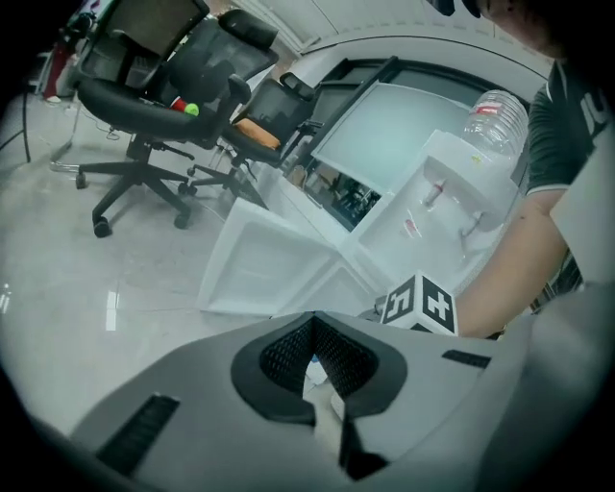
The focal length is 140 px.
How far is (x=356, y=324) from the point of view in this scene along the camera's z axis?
0.083m

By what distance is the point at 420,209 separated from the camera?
305 millimetres

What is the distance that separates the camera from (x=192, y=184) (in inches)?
27.89

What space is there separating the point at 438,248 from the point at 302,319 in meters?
0.359

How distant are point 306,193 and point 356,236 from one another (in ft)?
3.000

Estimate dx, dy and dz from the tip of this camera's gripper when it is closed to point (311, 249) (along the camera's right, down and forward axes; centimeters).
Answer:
(-0.4, -4.1, 25.4)

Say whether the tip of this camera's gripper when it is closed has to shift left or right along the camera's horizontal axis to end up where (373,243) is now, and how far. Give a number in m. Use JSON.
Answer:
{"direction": "right", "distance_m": 0.157}

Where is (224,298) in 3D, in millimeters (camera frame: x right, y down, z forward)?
(-253, 159, 378)

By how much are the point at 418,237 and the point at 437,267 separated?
8.5 centimetres

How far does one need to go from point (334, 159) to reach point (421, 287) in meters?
1.491

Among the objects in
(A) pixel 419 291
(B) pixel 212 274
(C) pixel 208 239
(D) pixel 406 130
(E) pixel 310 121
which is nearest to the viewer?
(A) pixel 419 291

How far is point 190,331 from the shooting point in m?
0.302

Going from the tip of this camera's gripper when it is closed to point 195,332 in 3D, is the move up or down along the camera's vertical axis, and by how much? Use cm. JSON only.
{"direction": "down", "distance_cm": 19.4}

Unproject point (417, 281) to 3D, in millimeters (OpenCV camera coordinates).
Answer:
(116, 40, 135)

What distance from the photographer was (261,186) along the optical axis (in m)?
1.313

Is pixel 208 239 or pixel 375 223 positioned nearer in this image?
pixel 375 223

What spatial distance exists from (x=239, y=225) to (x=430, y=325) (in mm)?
294

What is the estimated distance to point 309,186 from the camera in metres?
1.585

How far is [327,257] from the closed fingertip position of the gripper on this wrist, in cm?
29.6

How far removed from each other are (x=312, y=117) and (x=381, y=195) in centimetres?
168.1

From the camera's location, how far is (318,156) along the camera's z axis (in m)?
1.430

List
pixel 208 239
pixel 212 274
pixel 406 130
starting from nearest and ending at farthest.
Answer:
pixel 212 274 < pixel 208 239 < pixel 406 130

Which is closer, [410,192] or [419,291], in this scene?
[419,291]

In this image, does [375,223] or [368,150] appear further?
[368,150]

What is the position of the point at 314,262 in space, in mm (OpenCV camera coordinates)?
(12, 53, 412)

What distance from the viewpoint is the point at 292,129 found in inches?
41.03

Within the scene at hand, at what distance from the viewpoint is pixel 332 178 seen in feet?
4.600
